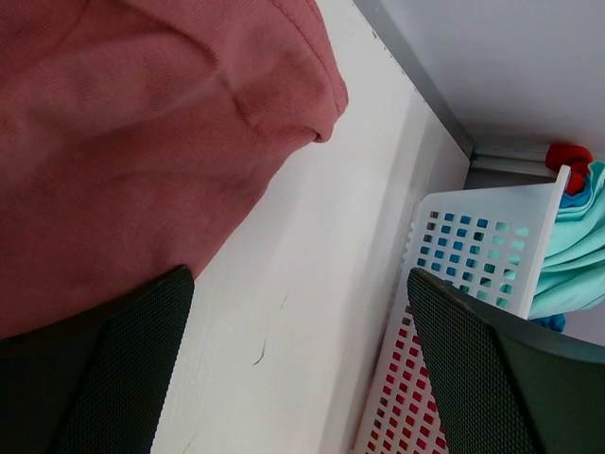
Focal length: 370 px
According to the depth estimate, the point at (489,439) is 8.3cm from the camera.
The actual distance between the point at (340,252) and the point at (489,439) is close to 17.3cm.
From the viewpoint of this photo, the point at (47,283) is 10.6cm away.
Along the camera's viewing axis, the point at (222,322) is 17.8cm out.
